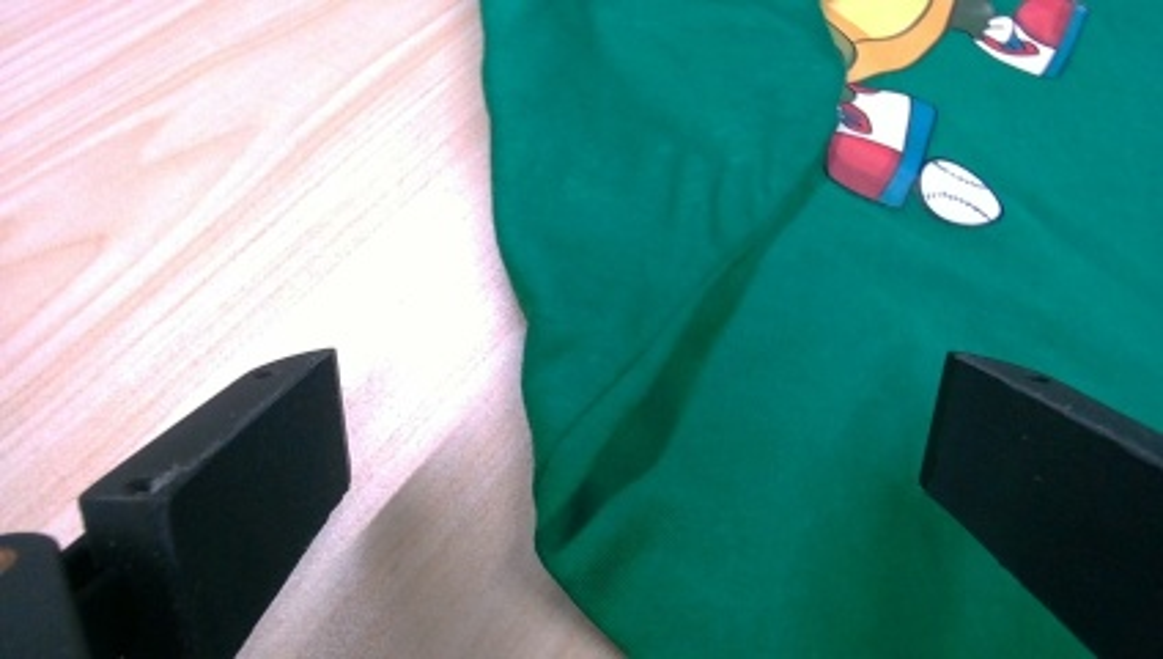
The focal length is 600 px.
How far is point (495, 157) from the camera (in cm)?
14.0
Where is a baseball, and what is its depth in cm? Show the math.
Location: (964, 193)
Edges: (922, 173), (993, 221)
Size in pixels = sqrt((993 - 922)^2 + (221 - 173)^2) = 86 px
True size: about 1.8 cm
Distance from the camera = focal length * true size / size in pixels = 600 * 1.8 / 86 = 12.6 cm
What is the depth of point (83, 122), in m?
0.153
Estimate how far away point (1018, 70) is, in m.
0.154
